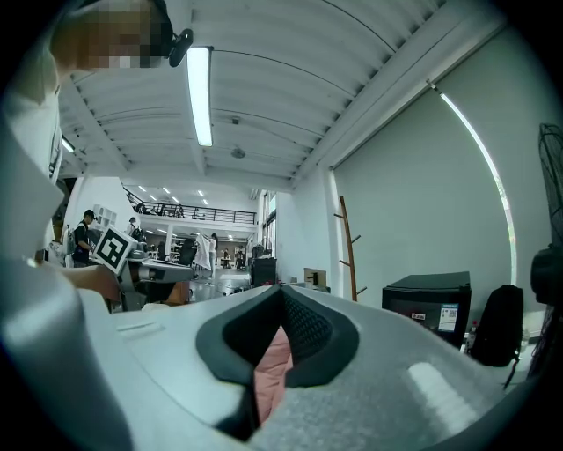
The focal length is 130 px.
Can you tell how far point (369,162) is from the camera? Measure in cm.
about 132 cm
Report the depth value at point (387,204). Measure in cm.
about 111 cm
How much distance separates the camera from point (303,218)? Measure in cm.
about 242 cm
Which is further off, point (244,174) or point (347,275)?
point (244,174)
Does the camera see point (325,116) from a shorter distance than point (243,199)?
yes
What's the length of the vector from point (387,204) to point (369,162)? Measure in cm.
about 57 cm
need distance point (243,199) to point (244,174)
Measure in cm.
about 202 cm
